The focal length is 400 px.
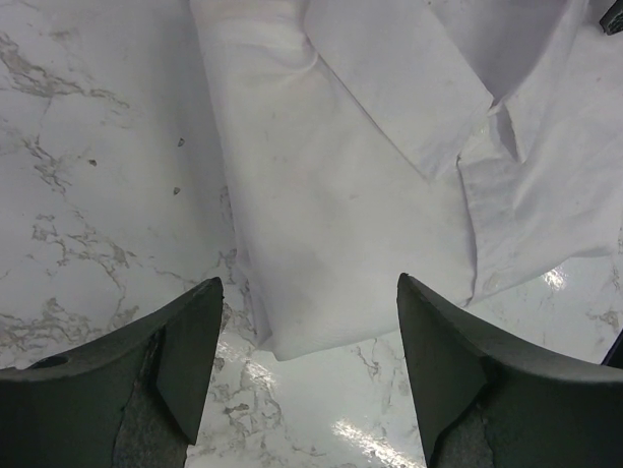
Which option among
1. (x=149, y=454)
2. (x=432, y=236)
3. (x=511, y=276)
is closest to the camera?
(x=149, y=454)

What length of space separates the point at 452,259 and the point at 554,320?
157mm

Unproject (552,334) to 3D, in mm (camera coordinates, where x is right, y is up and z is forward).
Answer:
(190, -79, 310)

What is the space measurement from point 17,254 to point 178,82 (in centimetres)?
10.3

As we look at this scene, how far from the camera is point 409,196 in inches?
7.97

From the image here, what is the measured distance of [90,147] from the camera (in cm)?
17.5

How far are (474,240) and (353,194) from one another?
0.08m

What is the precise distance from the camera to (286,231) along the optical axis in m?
0.17

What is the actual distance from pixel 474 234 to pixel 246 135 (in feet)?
0.45

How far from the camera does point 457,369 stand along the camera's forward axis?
0.09m

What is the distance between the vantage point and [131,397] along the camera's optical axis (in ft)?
0.24

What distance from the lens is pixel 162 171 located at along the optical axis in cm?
18.7

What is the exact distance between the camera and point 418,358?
0.12 meters

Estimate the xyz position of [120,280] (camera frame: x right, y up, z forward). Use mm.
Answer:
(-90, -22, 186)

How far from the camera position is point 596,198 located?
0.26m

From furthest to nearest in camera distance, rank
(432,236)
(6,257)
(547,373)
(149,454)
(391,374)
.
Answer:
(391,374) → (432,236) → (6,257) → (149,454) → (547,373)

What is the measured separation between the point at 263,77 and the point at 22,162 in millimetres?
107

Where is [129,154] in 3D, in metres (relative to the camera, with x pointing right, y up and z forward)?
(-0.083, 0.036, 0.181)

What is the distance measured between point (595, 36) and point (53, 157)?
0.30 m

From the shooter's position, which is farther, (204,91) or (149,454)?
(204,91)

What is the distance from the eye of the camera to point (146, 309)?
19.2 centimetres

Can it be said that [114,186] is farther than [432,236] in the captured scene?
No

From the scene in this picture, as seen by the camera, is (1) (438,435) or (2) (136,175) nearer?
(1) (438,435)
